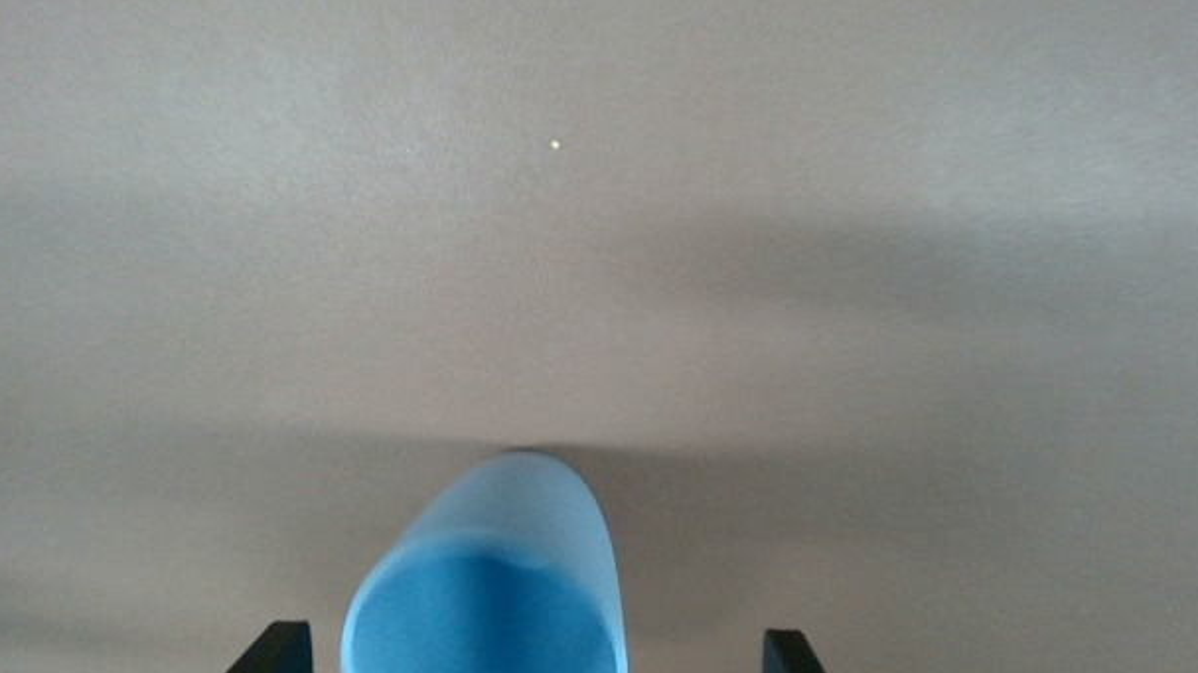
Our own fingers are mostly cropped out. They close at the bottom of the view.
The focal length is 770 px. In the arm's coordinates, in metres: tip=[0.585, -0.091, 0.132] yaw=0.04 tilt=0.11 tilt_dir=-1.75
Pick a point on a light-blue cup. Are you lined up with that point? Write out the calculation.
Light-blue cup: at (486, 650)
Going straight down, the gripper lands at: (556, 553)
Gap right in the image ≈ -0.027 m
Gap up in the image ≈ -0.050 m
Image right, in the arm's axes = (cos(yaw), sin(yaw)) = (cos(0.04), sin(0.04)) = (0.999, 0.040)
Image up, in the arm's axes = (-sin(yaw), cos(yaw)) = (-0.040, 0.999)
Move = gap right · image right + gap up · image up = -0.027 · (0.999, 0.040) + (-0.050) · (-0.040, 0.999) = (-0.025, -0.051) m
Goal = tip + move = (0.585, -0.091) + (-0.025, -0.051) = (0.560, -0.142) m
Length of the move = √((-0.025)² + (-0.051)²) = 0.057 m
Lined up (within 0.02 m)? 0.057 ≥ 0.02, so no
